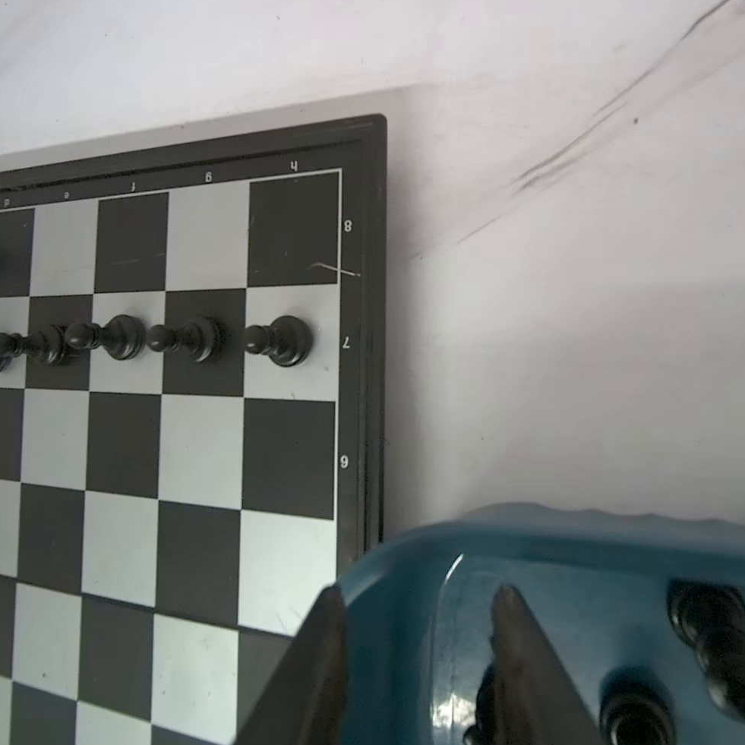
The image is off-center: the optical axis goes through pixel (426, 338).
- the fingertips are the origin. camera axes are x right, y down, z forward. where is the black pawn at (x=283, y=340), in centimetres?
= -4.0, -4.6, 6.7
